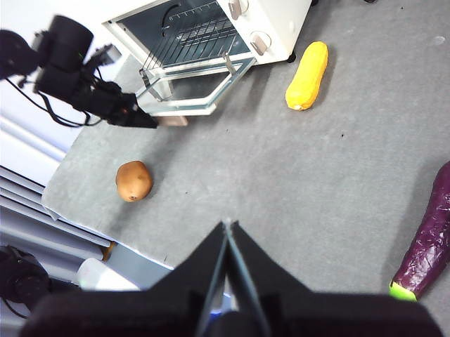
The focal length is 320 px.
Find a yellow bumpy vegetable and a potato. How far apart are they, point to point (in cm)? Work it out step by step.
Yellow bumpy vegetable: at (308, 75), depth ≈ 48.1 cm
Potato: at (133, 180), depth ≈ 57.5 cm
Difference across the image ≈ 33.5 cm
Depth difference = 57.5 - 48.1 = 9.4 cm
Straight-line distance = √(difference across the image² + depth difference²) = √(33.5² + 9.4²) = 34.8 cm
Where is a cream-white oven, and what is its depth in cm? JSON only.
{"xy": [275, 21], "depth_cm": 48.9}
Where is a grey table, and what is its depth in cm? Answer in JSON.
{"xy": [281, 162], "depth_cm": 47.5}
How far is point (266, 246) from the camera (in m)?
0.42
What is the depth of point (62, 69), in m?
0.46
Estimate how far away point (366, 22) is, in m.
0.52
